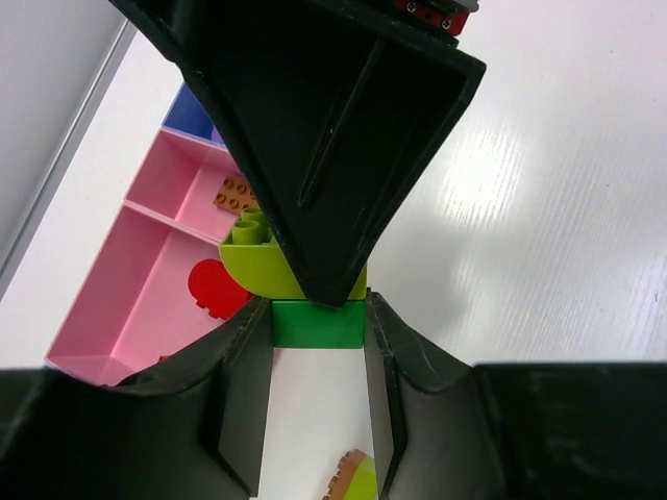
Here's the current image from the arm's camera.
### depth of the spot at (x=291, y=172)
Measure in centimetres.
Approx. 11cm.

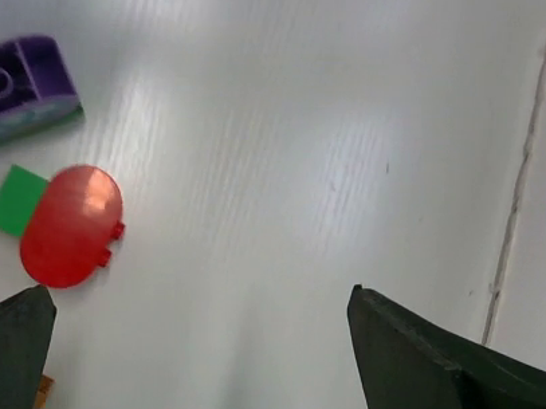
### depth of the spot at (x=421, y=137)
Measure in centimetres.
Approx. 34cm.

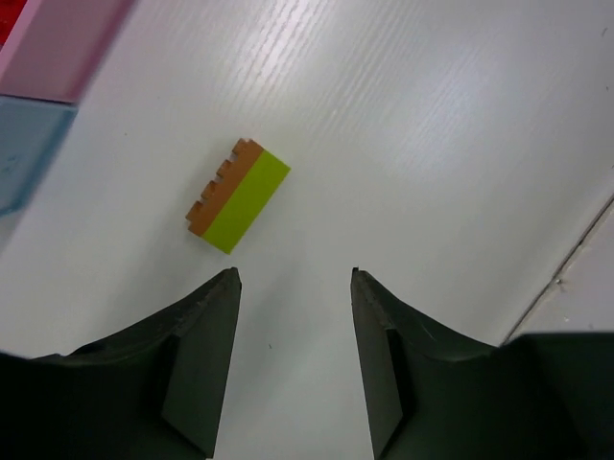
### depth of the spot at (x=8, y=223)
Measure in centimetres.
Approx. 23cm.

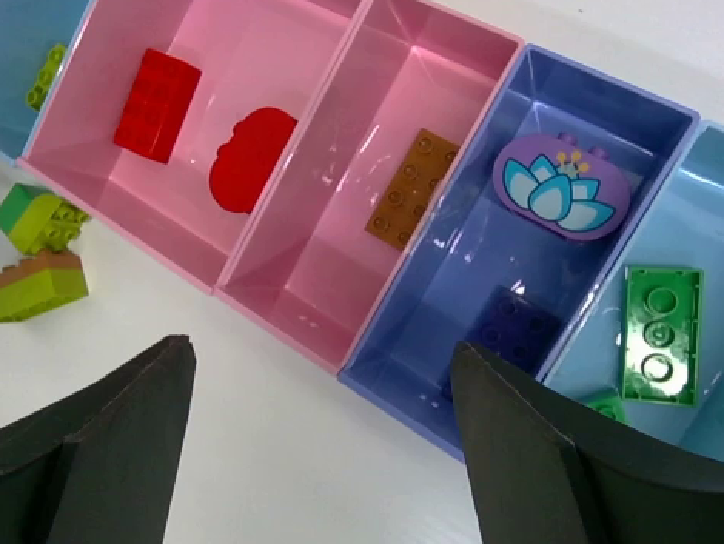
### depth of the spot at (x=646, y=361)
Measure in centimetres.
Approx. 29cm.

